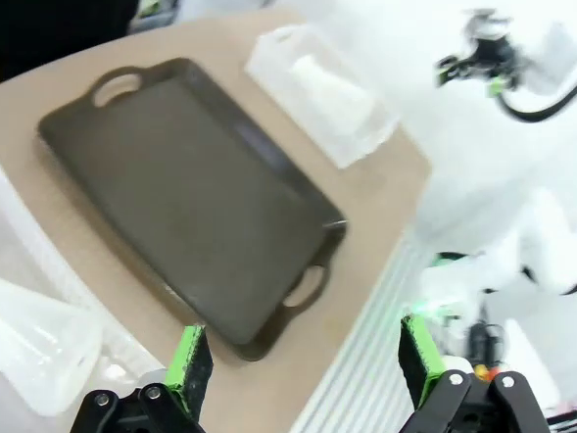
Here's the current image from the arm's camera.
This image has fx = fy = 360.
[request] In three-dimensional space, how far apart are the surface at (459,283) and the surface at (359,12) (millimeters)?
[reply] ~1134 millimeters
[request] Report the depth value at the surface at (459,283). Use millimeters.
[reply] ~852 millimeters
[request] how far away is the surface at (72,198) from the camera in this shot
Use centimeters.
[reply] ~35.4 centimeters
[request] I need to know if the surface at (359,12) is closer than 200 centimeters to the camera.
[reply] yes
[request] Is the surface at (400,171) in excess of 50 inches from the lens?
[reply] no
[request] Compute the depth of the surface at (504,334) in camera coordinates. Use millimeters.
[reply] ~1061 millimeters
